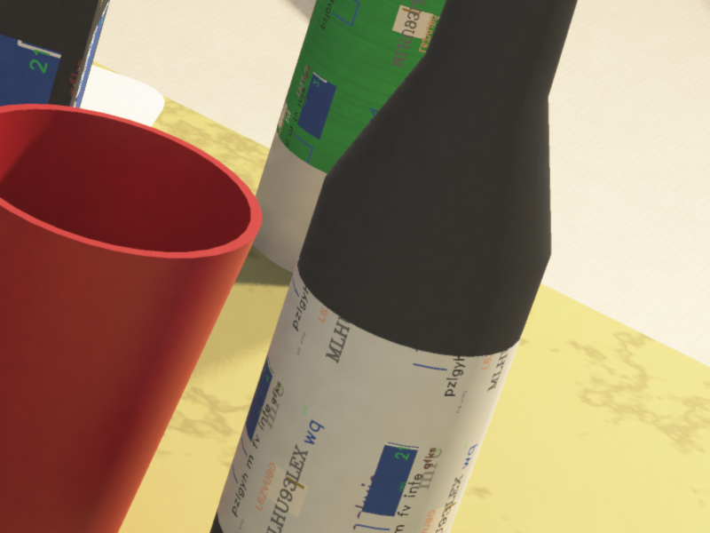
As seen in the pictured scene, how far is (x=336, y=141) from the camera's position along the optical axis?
3.052 ft

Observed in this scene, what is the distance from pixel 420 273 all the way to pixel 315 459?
59 millimetres

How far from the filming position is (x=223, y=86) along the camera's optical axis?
10.142 ft

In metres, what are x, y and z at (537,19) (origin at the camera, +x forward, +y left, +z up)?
(0.642, -0.043, 0.058)

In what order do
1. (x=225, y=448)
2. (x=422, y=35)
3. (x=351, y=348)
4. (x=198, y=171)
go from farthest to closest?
(x=422, y=35) → (x=225, y=448) → (x=198, y=171) → (x=351, y=348)

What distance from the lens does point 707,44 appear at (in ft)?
12.305

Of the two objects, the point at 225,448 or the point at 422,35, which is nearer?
the point at 225,448

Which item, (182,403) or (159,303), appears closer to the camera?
(159,303)

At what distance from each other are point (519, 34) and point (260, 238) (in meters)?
0.328

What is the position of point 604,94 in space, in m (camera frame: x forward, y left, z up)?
(3.447, -0.318, 0.218)

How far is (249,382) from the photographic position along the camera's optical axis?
0.871m

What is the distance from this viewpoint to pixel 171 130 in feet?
3.385

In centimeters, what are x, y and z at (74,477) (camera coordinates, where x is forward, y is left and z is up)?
(72.0, 7.4, -5.6)

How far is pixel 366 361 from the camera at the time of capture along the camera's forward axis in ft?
2.182

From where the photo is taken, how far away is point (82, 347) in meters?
0.695

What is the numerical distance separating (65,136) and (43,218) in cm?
2.5

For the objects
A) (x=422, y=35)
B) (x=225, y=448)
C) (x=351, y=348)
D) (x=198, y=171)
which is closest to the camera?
(x=351, y=348)

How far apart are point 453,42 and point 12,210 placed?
0.397 feet

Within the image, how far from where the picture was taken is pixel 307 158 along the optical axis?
0.938 metres

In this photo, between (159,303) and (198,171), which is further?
(198,171)

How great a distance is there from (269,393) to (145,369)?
1.48 inches

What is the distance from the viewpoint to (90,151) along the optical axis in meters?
0.754

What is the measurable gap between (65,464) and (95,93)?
341 mm
